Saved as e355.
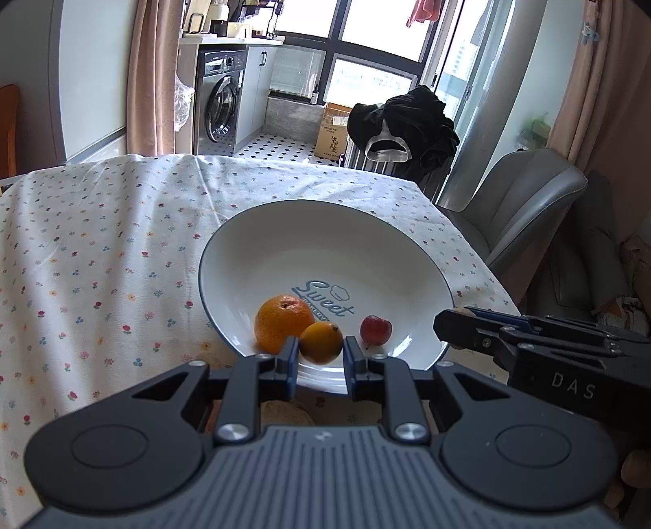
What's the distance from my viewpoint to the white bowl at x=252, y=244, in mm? Approximately 263 mm
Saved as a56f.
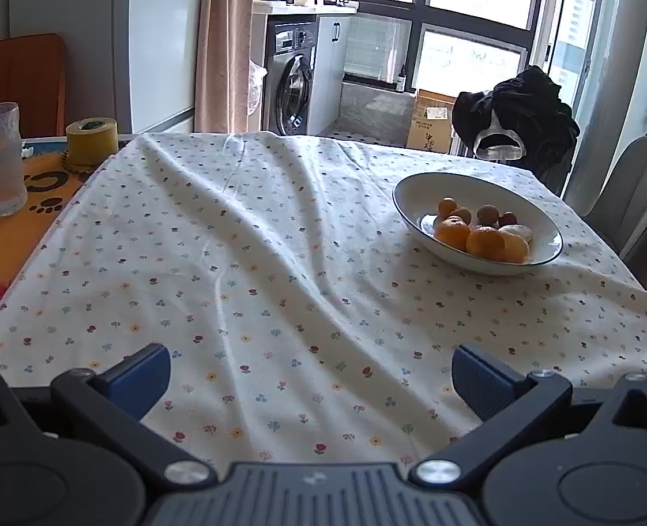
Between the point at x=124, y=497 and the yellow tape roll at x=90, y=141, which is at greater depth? The yellow tape roll at x=90, y=141
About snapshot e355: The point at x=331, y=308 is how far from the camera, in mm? Approximately 252 mm
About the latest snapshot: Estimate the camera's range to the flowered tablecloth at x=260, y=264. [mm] Approximately 394 mm
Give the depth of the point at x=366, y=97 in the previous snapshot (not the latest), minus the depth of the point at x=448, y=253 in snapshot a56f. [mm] 1995 mm
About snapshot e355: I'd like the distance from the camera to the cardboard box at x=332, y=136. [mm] Approximately 2243 mm
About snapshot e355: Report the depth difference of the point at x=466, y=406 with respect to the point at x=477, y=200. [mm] Approximately -1034 mm
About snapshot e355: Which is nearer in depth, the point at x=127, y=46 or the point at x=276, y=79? The point at x=127, y=46
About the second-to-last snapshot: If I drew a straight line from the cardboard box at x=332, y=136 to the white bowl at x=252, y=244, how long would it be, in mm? Approximately 2244 mm
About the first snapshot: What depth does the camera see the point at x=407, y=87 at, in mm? Approximately 2261 mm
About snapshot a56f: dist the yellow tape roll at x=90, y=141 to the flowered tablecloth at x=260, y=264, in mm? Approximately 351 mm
